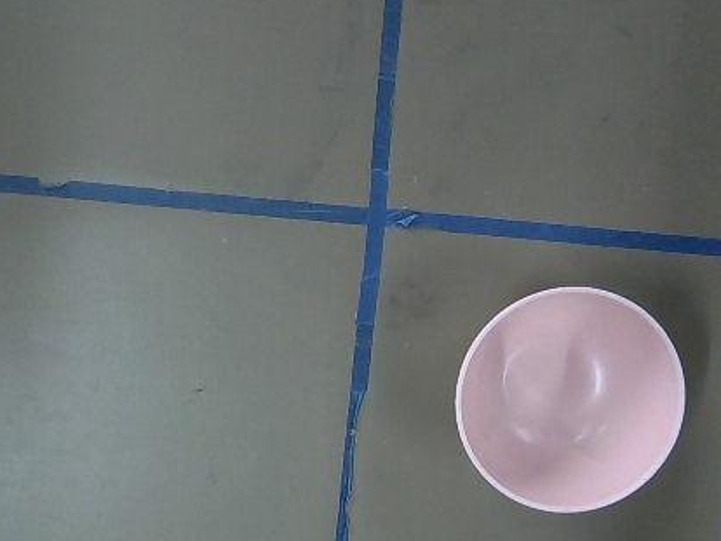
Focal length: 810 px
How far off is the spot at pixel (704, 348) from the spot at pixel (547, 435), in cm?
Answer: Best guess: 10.4 cm.
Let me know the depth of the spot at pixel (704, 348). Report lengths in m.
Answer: 0.462 m or so.
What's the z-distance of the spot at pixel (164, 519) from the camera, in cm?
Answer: 46.7 cm or so.
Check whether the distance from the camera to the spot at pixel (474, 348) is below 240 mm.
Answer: No
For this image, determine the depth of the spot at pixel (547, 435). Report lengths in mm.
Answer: Close to 462 mm.
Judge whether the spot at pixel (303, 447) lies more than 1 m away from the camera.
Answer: No
